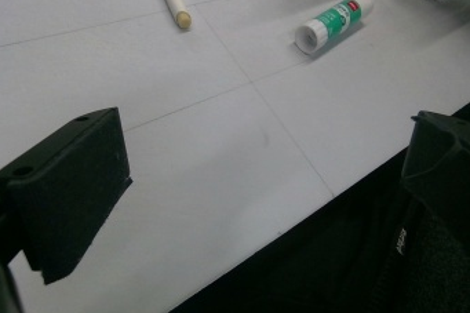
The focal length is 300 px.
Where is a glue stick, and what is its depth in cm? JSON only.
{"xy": [321, 28], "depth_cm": 25.0}
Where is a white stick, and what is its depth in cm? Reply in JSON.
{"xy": [185, 22], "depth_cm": 23.9}
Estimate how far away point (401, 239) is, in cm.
24.9
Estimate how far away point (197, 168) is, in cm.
19.3
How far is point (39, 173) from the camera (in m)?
0.06
